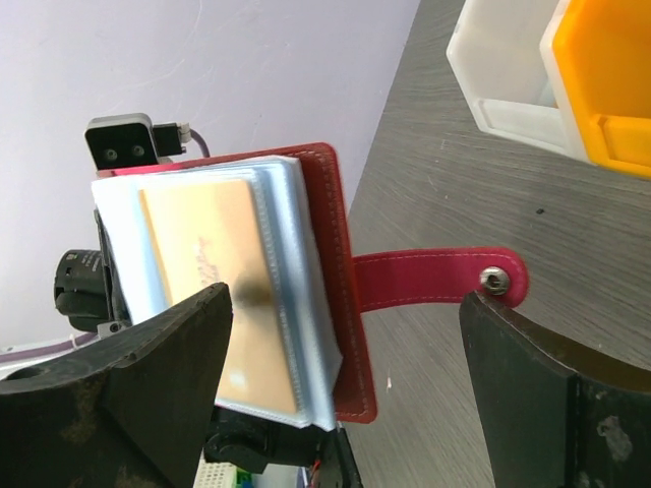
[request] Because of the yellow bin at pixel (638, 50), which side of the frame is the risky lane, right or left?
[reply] right
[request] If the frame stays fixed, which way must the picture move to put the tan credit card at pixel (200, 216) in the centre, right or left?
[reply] right
